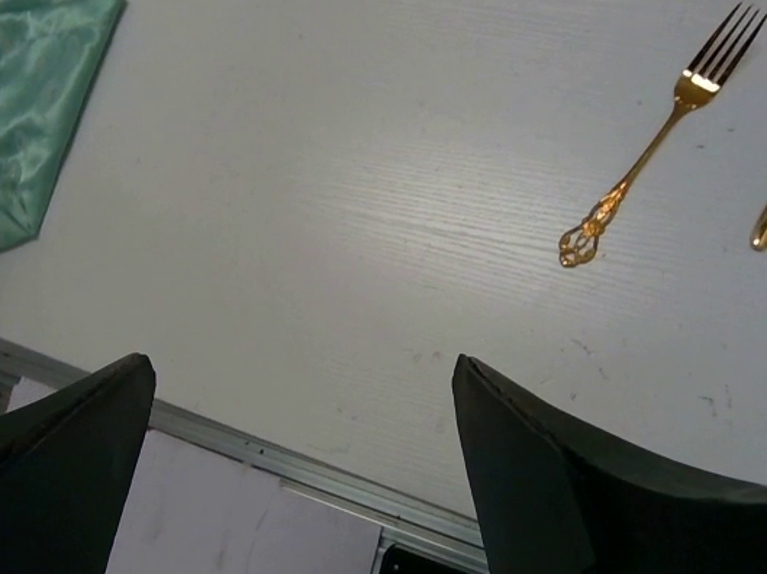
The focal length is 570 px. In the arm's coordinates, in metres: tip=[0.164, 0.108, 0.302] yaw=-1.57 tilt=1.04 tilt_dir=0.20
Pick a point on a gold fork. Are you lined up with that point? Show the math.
Gold fork: at (695, 92)
Going straight down, the gripper lands at: (441, 370)
Gap right in the image ≈ 0.179 m
Gap up in the image ≈ 0.195 m
Image right, in the arm's axes = (cos(yaw), sin(yaw)) = (cos(-1.57), sin(-1.57)) = (0.001, -1.000)
Image up, in the arm's axes = (-sin(yaw), cos(yaw)) = (1.000, 0.001)
Move = gap right × image right + gap up × image up = 0.179 × (0.001, -1.000) + 0.195 × (1.000, 0.001) = (0.195, -0.179) m
Target = tip + move = (0.164, 0.108) + (0.195, -0.179) = (0.359, -0.071) m
Distance to move = √(0.195² + (-0.179)²) = 0.265 m
Lined up (within 0.02 m)? 0.265 ≥ 0.02, so no
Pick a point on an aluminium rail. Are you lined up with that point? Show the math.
Aluminium rail: at (297, 460)
Going straight down, the gripper lands at: (441, 370)
Gap right in the image ≈ -0.116 m
Gap up in the image ≈ -0.073 m
Image right, in the arm's axes = (cos(yaw), sin(yaw)) = (cos(-1.57), sin(-1.57)) = (0.001, -1.000)
Image up, in the arm's axes = (-sin(yaw), cos(yaw)) = (1.000, 0.001)
Move = gap right × image right + gap up × image up = -0.116 × (0.001, -1.000) + (-0.073) × (1.000, 0.001) = (-0.073, 0.116) m
Target = tip + move = (0.164, 0.108) + (-0.073, 0.116) = (0.091, 0.224) m
Distance to move = √((-0.073)² + 0.116²) = 0.137 m
Lined up (within 0.02 m)? 0.137 ≥ 0.02, so no
